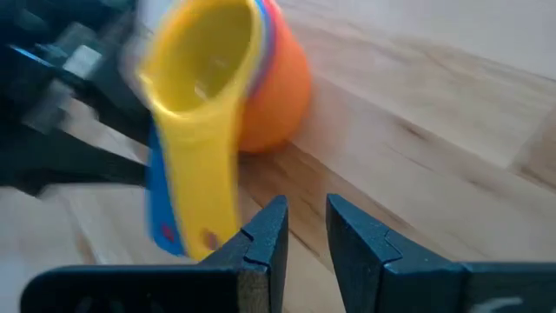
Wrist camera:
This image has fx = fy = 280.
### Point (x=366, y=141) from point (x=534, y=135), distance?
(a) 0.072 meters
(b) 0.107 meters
(a) 0.072 meters

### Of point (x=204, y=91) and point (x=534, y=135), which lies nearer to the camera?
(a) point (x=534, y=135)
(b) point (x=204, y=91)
(a) point (x=534, y=135)

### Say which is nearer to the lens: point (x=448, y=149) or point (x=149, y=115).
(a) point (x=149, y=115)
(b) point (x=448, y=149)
(b) point (x=448, y=149)

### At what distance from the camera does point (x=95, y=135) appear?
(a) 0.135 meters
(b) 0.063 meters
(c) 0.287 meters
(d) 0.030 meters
(c) 0.287 meters

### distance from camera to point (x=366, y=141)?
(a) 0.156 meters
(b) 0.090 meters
(a) 0.156 meters

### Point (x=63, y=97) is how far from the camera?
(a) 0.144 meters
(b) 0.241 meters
(a) 0.144 meters

